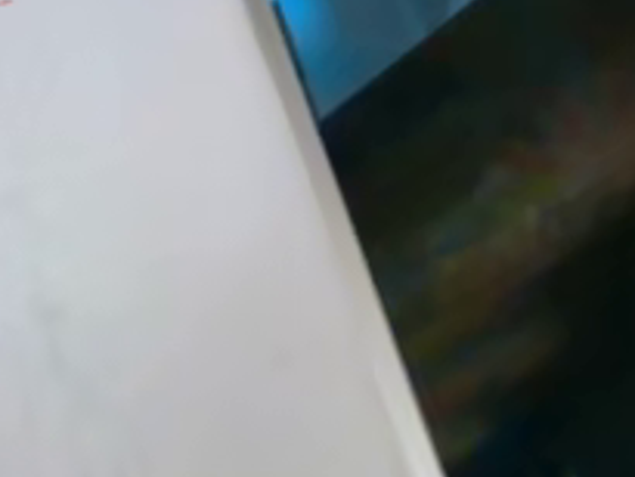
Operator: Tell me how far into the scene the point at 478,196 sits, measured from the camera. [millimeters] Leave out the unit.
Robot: 808
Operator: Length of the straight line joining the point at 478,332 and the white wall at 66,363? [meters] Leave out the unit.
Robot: 0.303
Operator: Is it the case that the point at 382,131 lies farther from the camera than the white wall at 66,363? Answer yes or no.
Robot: yes
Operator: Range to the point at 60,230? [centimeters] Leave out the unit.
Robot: 76.2
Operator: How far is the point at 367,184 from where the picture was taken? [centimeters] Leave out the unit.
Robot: 81.5
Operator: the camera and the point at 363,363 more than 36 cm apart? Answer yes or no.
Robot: yes
